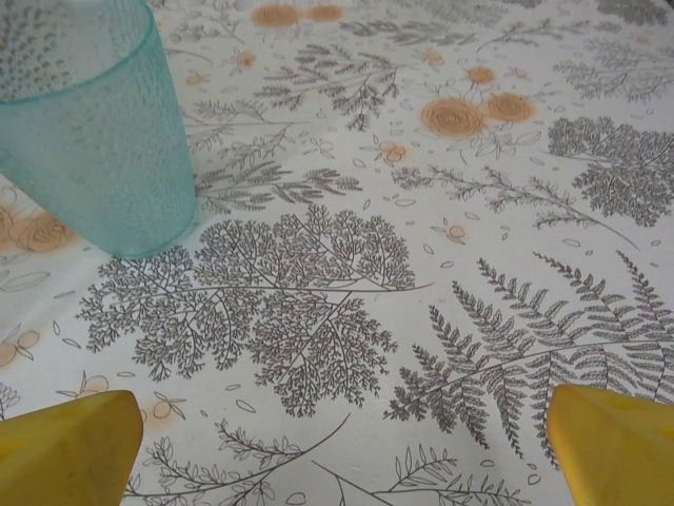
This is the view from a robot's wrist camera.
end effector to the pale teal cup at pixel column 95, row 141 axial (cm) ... 6.9
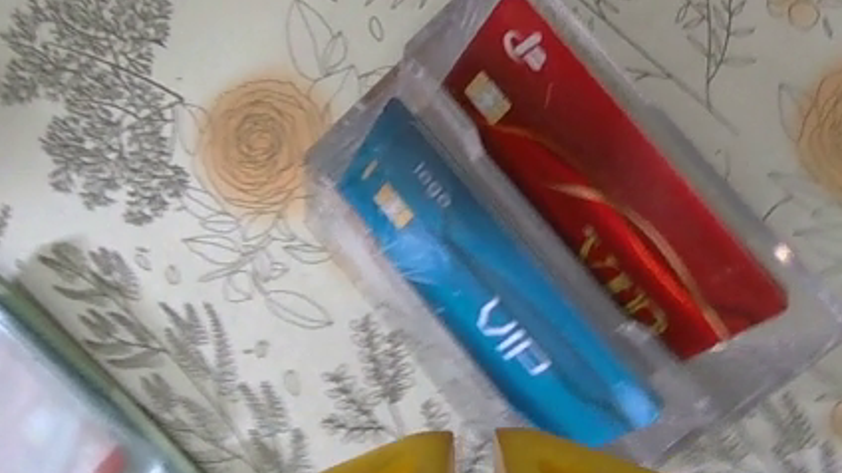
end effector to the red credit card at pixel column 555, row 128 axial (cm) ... 9.0
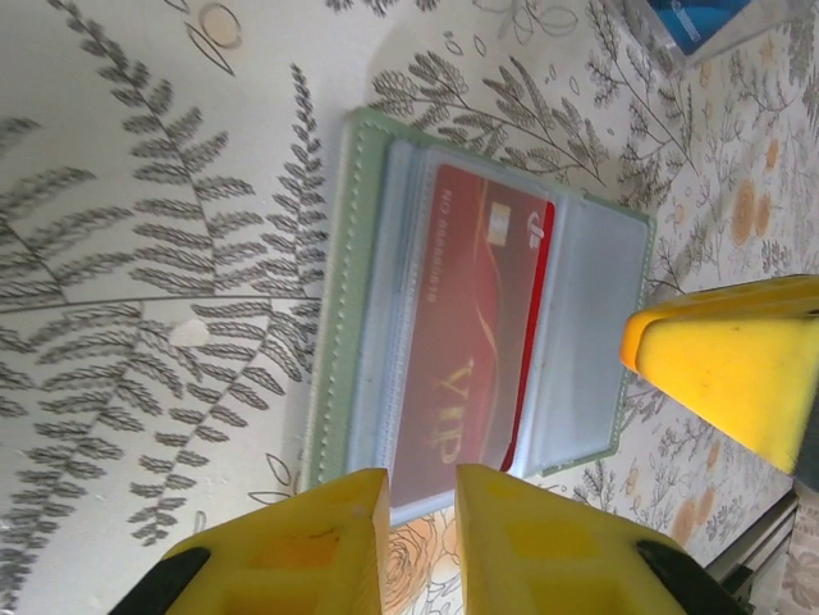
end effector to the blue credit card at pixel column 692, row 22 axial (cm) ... 14.3
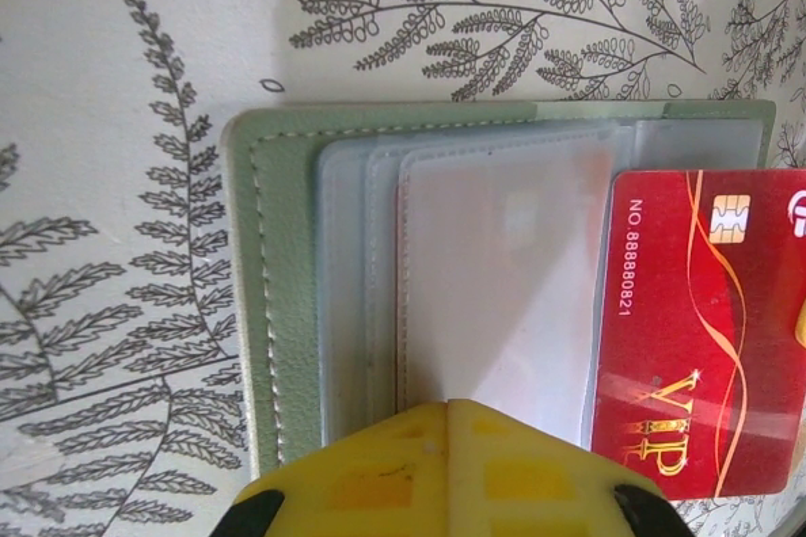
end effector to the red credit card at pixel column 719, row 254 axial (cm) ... 3.5
